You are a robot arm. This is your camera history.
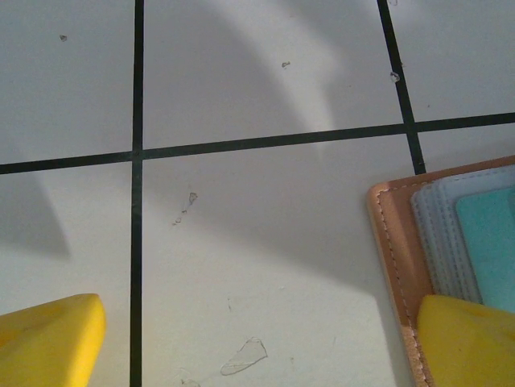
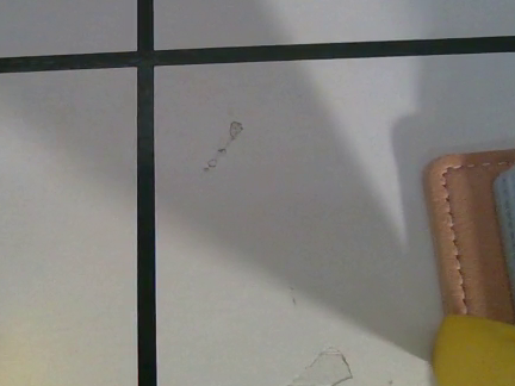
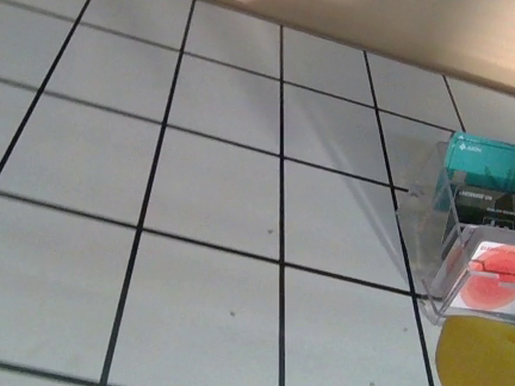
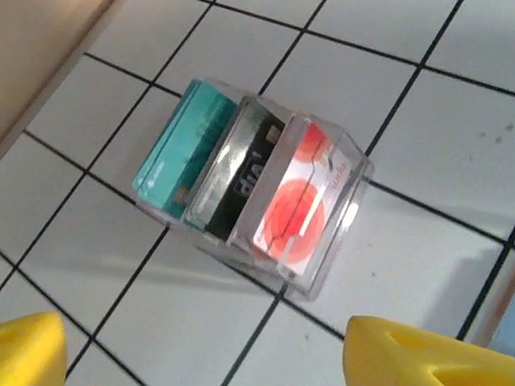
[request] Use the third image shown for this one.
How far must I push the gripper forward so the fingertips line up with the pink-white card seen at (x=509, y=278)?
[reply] That'd be 0.183 m.
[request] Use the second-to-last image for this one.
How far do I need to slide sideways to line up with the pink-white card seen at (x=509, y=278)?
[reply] About 0.210 m to the right, I think.
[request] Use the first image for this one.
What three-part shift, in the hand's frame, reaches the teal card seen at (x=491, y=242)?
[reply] You'd move 0.067 m to the right, 0.019 m up and 0.008 m forward.
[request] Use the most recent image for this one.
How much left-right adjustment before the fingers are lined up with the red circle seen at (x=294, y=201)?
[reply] Roughly 0.058 m to the right for the red circle seen at (x=294, y=201).
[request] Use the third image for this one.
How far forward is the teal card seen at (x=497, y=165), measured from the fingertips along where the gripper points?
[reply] 0.245 m from the fingertips.
